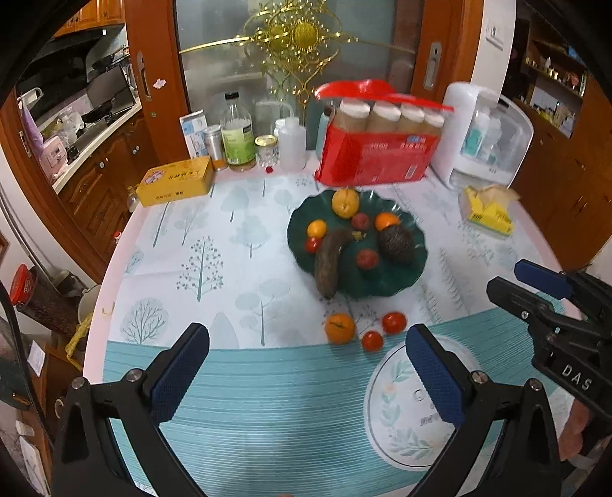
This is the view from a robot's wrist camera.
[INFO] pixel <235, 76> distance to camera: 42.7cm
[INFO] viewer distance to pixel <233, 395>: 25.0cm
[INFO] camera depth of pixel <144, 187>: 42.9cm
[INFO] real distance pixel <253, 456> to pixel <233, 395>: 8.5cm
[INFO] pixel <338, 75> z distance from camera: 45.4cm
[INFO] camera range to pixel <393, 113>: 35.1cm
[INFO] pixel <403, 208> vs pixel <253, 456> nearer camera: Pixel <253, 456>
